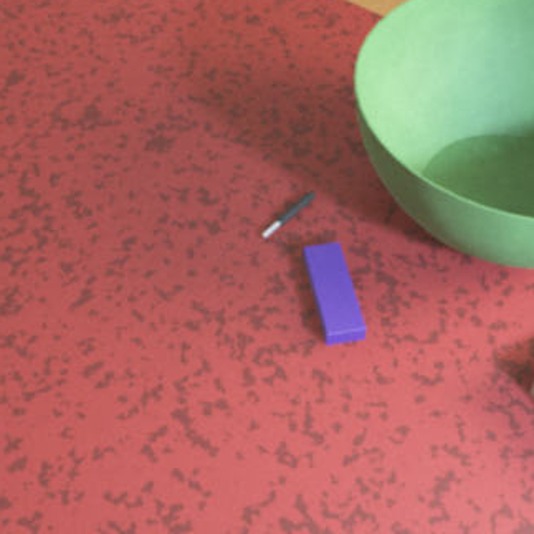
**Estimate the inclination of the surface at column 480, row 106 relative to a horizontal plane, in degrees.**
49

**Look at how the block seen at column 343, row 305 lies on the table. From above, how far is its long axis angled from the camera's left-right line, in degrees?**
79

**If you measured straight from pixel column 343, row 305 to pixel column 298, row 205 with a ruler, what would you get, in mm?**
101

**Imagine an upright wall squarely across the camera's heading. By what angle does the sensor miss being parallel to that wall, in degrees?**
52

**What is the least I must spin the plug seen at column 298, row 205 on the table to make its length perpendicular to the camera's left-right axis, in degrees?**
44

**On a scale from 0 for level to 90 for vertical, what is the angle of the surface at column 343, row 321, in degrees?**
0

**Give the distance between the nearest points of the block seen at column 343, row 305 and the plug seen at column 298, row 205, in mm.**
31

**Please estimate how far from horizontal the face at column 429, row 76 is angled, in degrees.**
59

